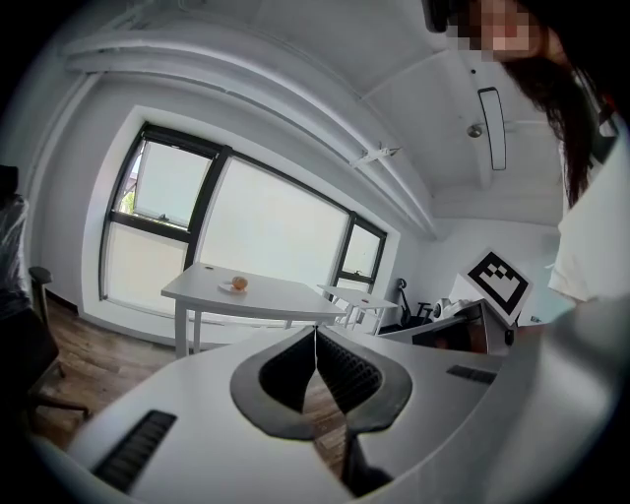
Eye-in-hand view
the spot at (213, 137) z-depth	95 centimetres
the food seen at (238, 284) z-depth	67 centimetres
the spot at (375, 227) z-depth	231 centimetres
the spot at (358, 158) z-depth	120 centimetres
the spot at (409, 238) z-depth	251 centimetres
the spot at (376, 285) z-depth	238 centimetres
